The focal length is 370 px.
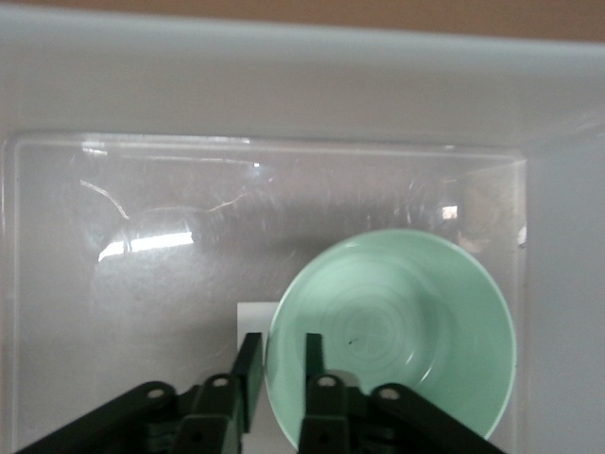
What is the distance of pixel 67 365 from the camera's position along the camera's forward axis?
0.648ft

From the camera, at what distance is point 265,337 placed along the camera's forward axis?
210mm

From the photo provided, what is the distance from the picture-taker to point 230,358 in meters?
0.208

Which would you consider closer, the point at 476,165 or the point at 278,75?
the point at 278,75

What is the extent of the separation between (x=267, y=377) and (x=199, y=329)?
0.055m

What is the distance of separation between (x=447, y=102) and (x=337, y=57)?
0.063 m

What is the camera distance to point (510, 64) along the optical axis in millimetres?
126

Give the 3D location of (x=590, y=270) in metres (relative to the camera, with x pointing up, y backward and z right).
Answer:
(-0.021, -0.191, 0.150)

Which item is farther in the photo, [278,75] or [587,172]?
[587,172]

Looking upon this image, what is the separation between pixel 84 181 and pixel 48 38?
10.2 cm

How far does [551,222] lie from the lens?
0.215 m

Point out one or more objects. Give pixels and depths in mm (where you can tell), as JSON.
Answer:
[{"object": "clear box", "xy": [143, 312]}, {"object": "white sticker", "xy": [250, 321], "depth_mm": 209}, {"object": "mint-green bowl", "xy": [407, 332], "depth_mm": 219}]

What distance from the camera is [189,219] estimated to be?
20.5cm

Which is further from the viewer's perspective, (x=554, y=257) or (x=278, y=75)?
(x=554, y=257)

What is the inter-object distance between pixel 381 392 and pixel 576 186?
17.0 centimetres

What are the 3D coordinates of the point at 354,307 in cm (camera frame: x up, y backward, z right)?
(-4.5, -21.6, 2.9)

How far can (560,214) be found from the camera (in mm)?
209

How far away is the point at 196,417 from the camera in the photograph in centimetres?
9.4
